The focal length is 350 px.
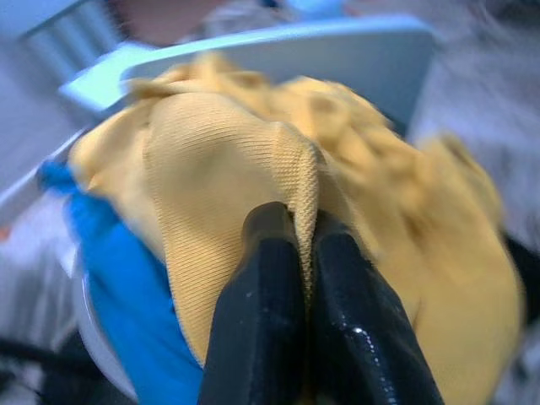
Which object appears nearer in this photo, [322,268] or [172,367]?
[322,268]

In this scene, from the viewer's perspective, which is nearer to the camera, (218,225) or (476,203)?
(218,225)

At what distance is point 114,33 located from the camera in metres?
1.100

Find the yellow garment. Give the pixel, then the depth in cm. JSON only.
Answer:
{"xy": [252, 159], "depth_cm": 9.6}

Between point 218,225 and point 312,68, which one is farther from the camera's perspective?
point 312,68

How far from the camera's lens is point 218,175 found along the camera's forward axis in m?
0.108

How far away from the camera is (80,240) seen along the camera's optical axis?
246 mm

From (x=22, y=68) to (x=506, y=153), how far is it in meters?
1.415

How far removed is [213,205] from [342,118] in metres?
0.144

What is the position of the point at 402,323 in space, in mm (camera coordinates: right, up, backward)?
(23, -21, -61)

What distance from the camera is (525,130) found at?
1.040 meters

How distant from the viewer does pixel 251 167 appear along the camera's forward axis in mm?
98

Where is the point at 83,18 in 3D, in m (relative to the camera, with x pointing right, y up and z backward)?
(-0.563, 0.547, -1.025)

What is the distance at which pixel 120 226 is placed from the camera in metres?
0.248

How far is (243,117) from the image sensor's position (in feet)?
0.349

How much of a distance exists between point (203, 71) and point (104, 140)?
0.094m

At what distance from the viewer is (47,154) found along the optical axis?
1.125m

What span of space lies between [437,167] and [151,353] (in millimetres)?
223
